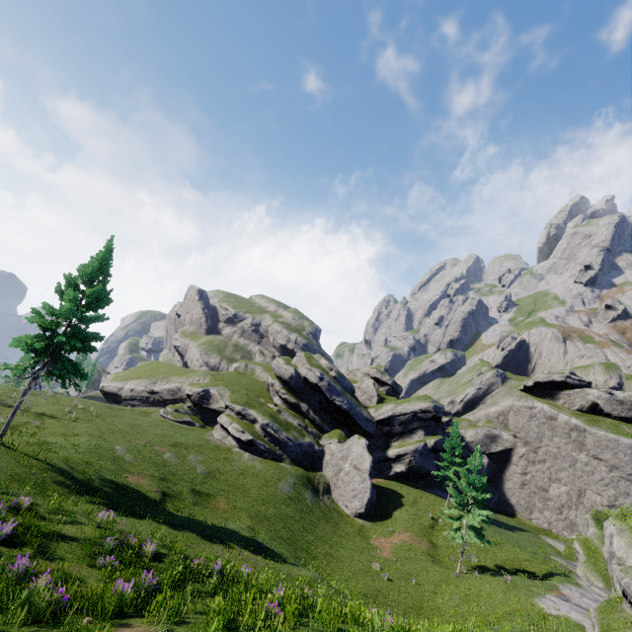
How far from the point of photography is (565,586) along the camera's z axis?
25.5m

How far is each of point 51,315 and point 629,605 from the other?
39707mm

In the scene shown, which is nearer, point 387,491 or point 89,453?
point 89,453

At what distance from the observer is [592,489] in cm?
4094

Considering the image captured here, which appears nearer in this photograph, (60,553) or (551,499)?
(60,553)

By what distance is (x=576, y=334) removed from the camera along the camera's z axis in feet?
248

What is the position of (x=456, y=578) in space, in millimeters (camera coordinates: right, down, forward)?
(12114, 22570, 27203)

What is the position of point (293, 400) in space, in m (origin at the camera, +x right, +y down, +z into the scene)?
(-3.37, 12.79, 47.88)

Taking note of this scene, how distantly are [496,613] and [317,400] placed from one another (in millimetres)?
30639

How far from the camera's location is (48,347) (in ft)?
70.6

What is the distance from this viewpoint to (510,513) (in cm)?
4828

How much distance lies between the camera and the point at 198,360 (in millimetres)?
66250

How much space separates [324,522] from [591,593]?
22.7m

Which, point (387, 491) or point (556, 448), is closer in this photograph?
point (387, 491)

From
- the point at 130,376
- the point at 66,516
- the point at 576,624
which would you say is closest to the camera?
the point at 66,516

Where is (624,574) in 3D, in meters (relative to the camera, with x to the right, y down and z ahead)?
(19.00, 15.90, 19.45)

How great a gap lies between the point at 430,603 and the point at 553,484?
32808mm

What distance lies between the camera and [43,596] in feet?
26.9

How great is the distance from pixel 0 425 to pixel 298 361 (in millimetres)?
34230

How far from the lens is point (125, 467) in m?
25.1

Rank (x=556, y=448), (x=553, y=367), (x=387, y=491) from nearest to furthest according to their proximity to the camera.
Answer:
(x=387, y=491), (x=556, y=448), (x=553, y=367)

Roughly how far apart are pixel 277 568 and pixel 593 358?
78.8m

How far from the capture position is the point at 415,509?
1542 inches
